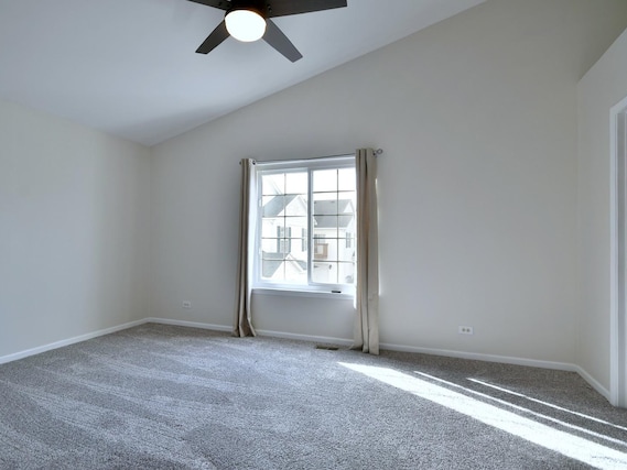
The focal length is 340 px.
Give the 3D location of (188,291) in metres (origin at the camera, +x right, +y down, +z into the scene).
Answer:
(-1.71, 0.77, 4.63)

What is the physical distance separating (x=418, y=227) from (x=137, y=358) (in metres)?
3.21

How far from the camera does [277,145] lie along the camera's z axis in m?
4.26

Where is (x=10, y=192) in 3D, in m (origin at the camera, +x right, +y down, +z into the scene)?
(-2.95, -0.42, 3.26)

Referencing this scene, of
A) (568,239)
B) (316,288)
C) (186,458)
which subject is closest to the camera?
(186,458)

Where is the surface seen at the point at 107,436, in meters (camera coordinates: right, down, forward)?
(-1.26, 1.23, 2.05)

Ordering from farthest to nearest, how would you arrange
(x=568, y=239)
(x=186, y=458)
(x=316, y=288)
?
1. (x=316, y=288)
2. (x=568, y=239)
3. (x=186, y=458)

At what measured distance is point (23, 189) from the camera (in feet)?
11.1

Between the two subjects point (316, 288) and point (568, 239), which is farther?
point (316, 288)

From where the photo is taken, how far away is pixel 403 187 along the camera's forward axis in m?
3.73

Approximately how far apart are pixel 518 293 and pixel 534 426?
1443mm

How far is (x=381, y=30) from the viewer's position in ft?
11.7

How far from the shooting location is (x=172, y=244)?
15.5 ft

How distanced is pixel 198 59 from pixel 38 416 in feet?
10.5

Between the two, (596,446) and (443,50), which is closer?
(596,446)

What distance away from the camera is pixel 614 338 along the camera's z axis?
99.0 inches

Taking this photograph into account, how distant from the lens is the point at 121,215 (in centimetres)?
453

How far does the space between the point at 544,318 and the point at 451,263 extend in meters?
0.97

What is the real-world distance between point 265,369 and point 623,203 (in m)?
3.15

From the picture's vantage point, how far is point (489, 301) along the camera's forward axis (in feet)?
11.3

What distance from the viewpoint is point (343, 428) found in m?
2.17

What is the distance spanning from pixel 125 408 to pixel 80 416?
26 centimetres
